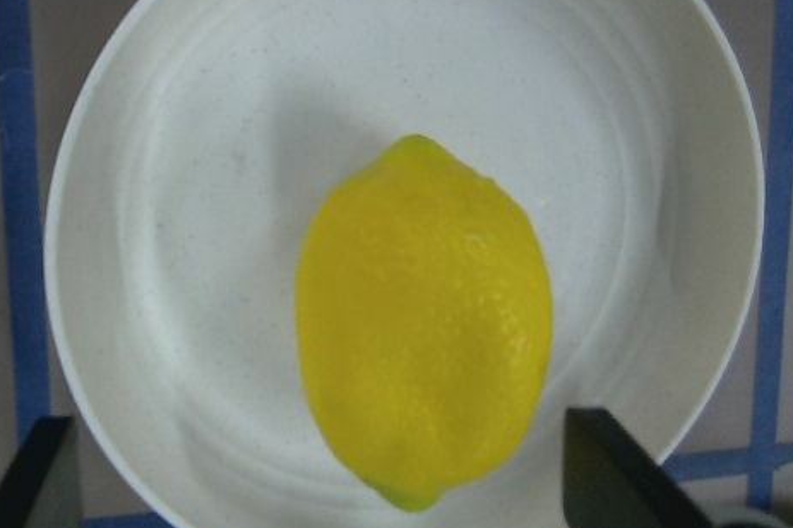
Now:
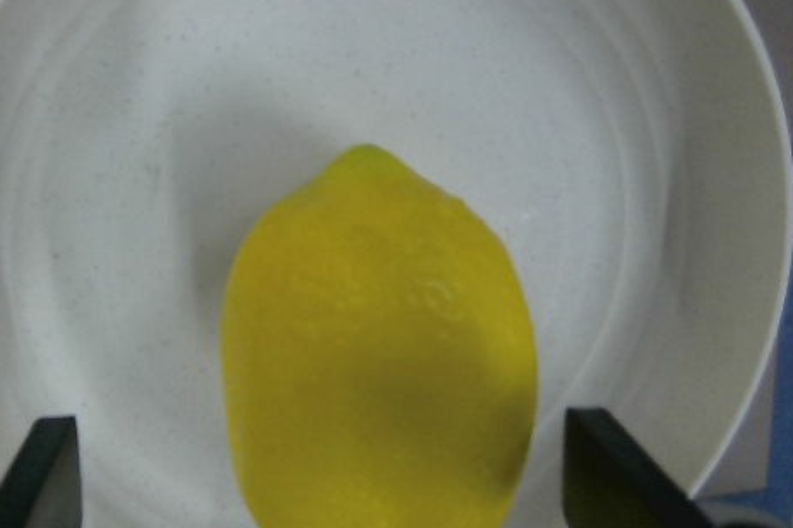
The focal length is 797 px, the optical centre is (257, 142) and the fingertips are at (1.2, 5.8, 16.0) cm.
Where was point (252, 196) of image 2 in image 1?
[318, 179]
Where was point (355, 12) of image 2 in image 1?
[404, 31]
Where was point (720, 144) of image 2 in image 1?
[703, 143]
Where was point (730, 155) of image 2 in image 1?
[712, 152]
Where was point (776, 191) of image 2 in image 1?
[750, 182]
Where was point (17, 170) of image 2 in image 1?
[133, 155]
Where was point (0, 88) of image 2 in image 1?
[126, 88]
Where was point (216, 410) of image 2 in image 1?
[284, 359]
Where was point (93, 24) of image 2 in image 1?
[197, 39]
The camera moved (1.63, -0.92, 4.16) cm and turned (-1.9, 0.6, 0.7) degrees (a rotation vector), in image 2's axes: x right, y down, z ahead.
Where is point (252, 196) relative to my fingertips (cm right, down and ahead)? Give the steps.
Match in image 1: (318, 179)
Lens distortion: small
Without the rotation = (318, 179) rotated by (1.9, -0.6, -0.7) degrees = (310, 152)
Parallax in x = 310 - 252 = 58 px
Pixels from centre = 310 - 257 = 53 px
Depth = (focal length · move right - pixels from centre · move ahead) / parallax = (797 · 1.63 - 53 · 4.16) / 58 = (1299.11 - 220.48) / 58 = 1078.63 / 58 = 18.6 cm
Right of the camera = (x - centre x) · depth / focal length = (252 - 257) · 18.6 / 797 = -0.1 cm
Down from the camera = (y - centre y) · depth / focal length = (196 - 142) · 18.6 / 797 = 1.3 cm
From the fingertips = (right, down, depth) - fingertips = (-0.1, 1.3, 18.6) - (1.2, 5.8, 16.0) = (-1.3, -4.5, 2.6) cm
Would the fingertips close on that exact spot? no
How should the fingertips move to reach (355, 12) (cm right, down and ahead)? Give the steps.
Match in image 1: (404, 31)
Lens distortion: small
Without the rotation = (404, 31) rotated by (1.9, -0.6, -0.7) degrees = (395, 2)
Parallax in x = 395 - 355 = 40 px
Pixels from centre = 395 - 257 = 138 px
Depth = (focal length · move right - pixels from centre · move ahead) / parallax = (797 · 1.63 - 138 · 4.16) / 40 = (1299.11 - 574.08) / 40 = 725.03 / 40 = 18.1 cm
Right of the camera = (x - centre x) · depth / focal length = (355 - 257) · 18.1 / 797 = 2.2 cm
Down from the camera = (y - centre y) · depth / focal length = (12 - 142) · 18.1 / 797 = -3.0 cm
From the fingertips = (right, down, depth) - fingertips = (2.2, -3.0, 18.1) - (1.2, 5.8, 16.0) = (1.0, -8.8, 2.1) cm
Would the fingertips close on that exact spot? no
